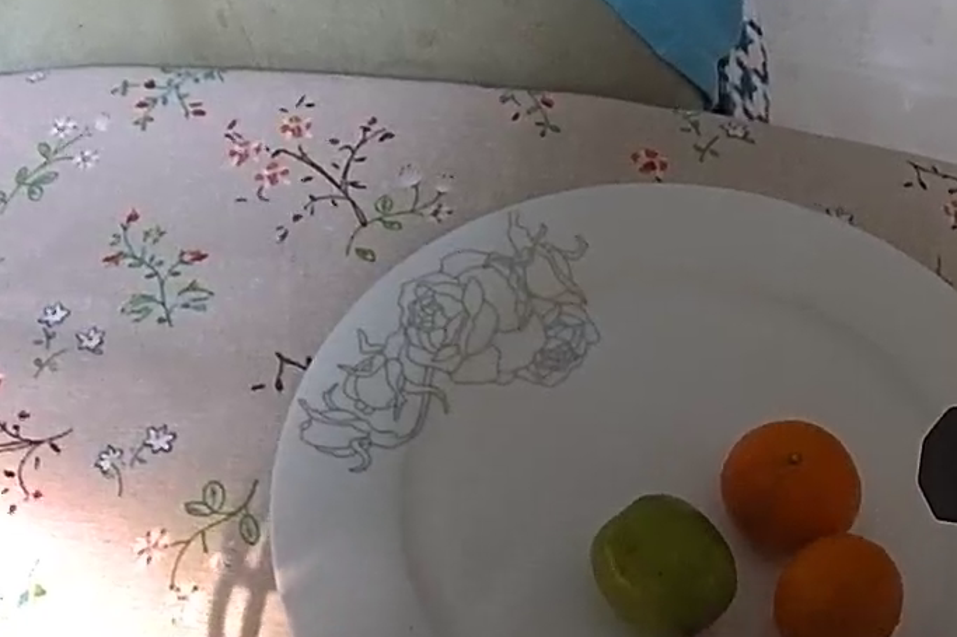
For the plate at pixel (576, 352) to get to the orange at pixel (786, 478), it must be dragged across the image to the right.
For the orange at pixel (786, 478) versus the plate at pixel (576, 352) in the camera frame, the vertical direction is down.
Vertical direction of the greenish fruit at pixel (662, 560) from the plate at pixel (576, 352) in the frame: down
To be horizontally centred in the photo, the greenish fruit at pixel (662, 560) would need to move left.
